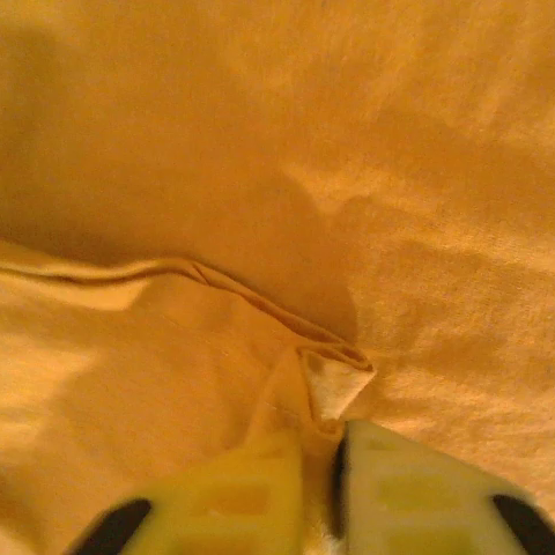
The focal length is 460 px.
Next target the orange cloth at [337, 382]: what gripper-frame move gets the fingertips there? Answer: Right 0.001 m, up 0.005 m, forward 0.015 m
